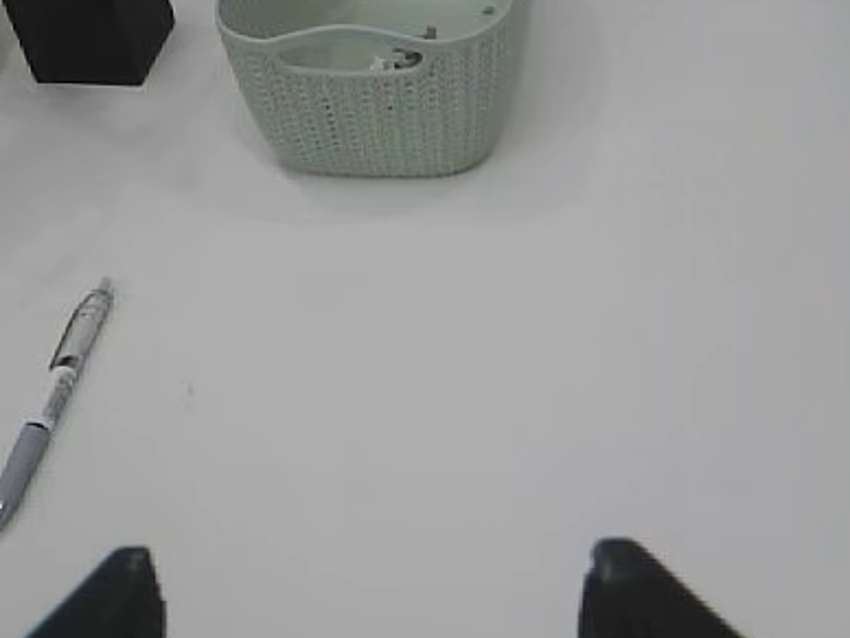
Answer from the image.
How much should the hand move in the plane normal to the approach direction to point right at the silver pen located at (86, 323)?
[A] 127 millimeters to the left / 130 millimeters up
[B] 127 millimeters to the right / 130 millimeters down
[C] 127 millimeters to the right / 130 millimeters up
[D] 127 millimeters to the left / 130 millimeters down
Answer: [D] 127 millimeters to the left / 130 millimeters down
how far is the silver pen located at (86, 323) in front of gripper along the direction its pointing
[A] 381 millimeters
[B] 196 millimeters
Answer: [A] 381 millimeters
